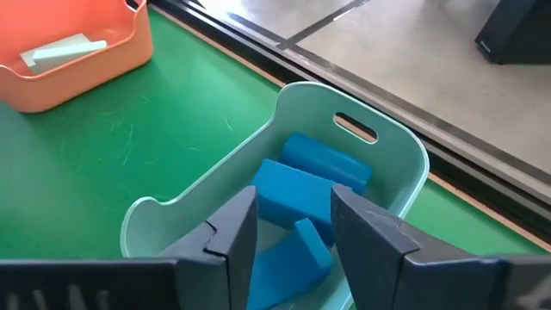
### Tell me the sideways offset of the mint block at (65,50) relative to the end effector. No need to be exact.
0.21 m left

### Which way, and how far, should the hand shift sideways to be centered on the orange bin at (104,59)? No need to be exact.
0.16 m left

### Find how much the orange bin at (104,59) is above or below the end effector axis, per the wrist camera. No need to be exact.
0.05 m up

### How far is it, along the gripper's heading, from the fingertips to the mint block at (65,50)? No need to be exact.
0.19 m

